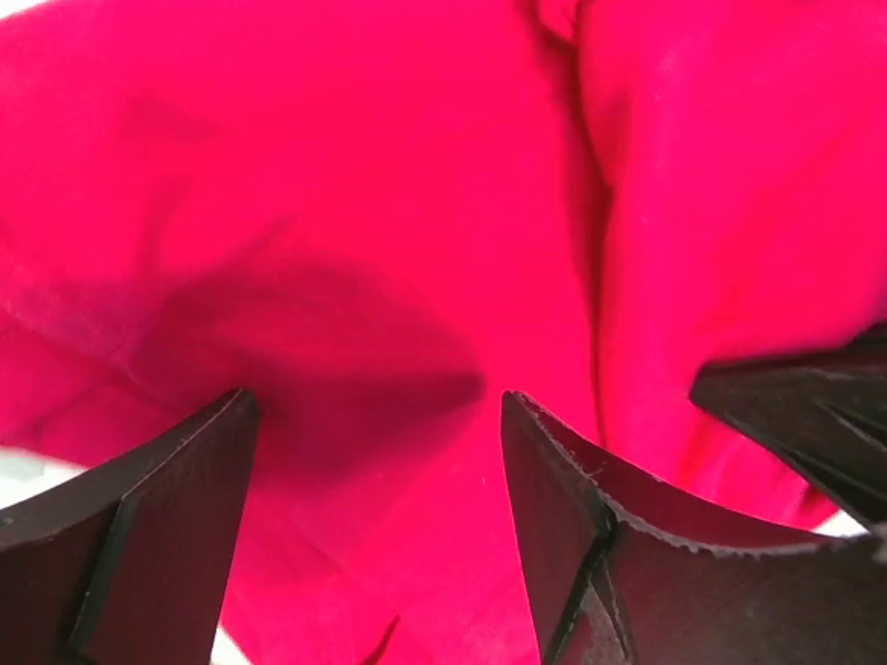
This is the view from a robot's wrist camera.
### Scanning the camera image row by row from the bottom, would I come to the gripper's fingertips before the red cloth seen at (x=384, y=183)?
Yes.

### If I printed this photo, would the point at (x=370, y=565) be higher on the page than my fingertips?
No.

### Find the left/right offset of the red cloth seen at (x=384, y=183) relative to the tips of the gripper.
Right: 0.003 m.

